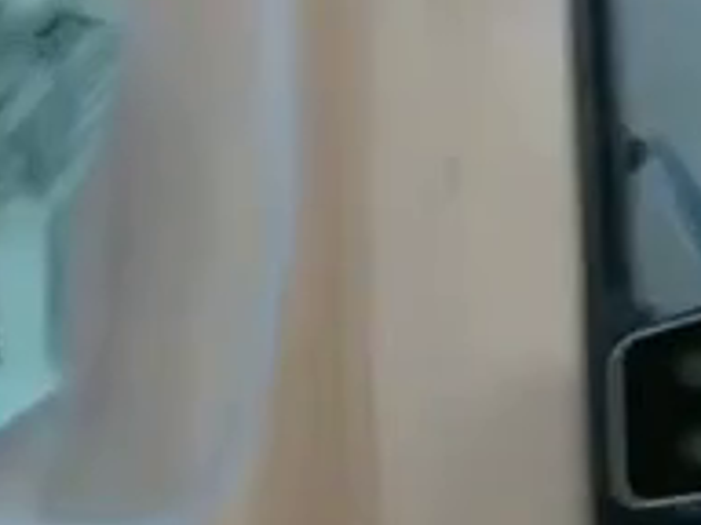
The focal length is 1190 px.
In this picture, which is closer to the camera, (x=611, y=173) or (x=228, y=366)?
(x=228, y=366)

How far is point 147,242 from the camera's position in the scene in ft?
0.772

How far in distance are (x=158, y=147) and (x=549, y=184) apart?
11.7cm

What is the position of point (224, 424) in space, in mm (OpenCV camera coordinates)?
(-25, 32, 232)

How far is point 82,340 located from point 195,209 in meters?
0.041

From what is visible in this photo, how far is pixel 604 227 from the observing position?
0.325 m

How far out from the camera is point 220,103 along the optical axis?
0.851 feet

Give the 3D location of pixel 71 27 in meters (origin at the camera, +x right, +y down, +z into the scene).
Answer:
(-0.051, -0.042, 0.215)

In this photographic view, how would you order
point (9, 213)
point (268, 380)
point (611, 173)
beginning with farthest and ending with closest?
point (611, 173) > point (268, 380) > point (9, 213)

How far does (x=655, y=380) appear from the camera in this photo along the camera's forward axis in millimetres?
281

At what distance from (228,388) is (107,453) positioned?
32 mm

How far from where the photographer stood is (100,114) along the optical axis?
0.716 feet

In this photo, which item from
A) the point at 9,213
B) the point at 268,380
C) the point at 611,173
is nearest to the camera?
the point at 9,213

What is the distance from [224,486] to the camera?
0.227 m

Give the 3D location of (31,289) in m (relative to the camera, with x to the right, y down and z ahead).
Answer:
(-0.052, 0.004, 0.187)

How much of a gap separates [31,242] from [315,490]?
0.083m

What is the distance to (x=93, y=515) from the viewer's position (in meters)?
0.207

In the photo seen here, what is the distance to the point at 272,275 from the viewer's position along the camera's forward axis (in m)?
0.252

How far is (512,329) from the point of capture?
0.292 metres

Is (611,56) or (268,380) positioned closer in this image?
(268,380)

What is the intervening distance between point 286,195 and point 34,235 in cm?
7.9

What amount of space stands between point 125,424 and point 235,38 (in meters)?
0.095

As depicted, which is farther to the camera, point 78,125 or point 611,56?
point 611,56
